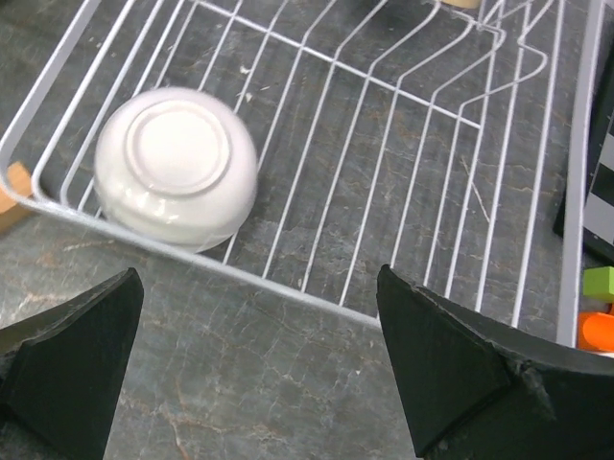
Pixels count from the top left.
Where in the image can you see a white bowl? Return JSON.
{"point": [177, 165]}
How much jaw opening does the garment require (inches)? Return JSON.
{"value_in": null}
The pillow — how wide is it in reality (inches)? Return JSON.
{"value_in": null}
